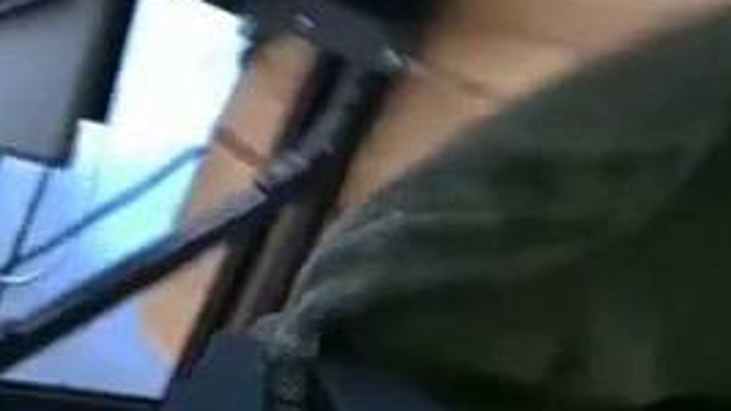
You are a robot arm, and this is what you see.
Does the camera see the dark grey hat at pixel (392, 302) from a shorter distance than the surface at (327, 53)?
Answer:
Yes.
